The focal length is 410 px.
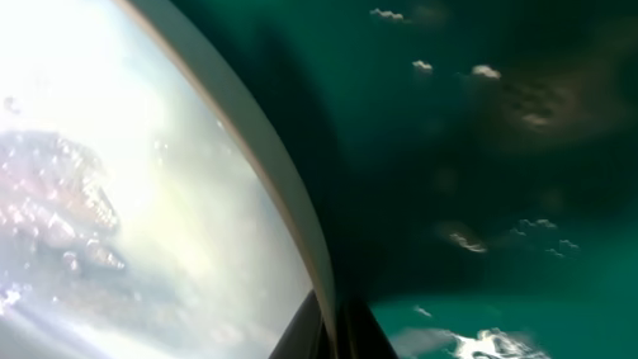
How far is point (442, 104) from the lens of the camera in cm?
7.1

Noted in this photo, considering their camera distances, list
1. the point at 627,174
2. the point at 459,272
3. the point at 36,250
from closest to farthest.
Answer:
the point at 627,174
the point at 459,272
the point at 36,250

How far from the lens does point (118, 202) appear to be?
0.329ft

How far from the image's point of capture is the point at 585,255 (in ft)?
0.25

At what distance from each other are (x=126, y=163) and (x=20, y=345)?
104 millimetres

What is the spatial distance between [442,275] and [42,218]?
105 millimetres

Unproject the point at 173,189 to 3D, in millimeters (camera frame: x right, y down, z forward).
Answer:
(-32, 2, 93)

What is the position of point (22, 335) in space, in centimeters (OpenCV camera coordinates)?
(-10.3, 5.4, 14.8)

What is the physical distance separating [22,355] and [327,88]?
151 mm

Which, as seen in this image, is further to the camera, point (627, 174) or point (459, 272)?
point (459, 272)

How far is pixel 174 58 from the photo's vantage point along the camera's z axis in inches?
3.01

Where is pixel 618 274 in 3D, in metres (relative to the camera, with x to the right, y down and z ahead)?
(0.057, 0.018, 0.076)

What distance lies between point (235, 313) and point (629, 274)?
8.7 cm

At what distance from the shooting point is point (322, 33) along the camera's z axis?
2.84 inches

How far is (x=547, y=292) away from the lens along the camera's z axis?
8.4cm

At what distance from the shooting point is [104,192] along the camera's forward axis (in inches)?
3.95

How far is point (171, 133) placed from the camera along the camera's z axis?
85 mm

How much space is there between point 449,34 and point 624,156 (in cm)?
3.5

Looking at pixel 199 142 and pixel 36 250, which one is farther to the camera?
pixel 36 250

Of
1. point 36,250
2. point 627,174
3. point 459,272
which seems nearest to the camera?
point 627,174

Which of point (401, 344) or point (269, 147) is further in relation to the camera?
point (401, 344)

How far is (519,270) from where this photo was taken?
0.08 meters

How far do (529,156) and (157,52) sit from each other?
7.0 cm
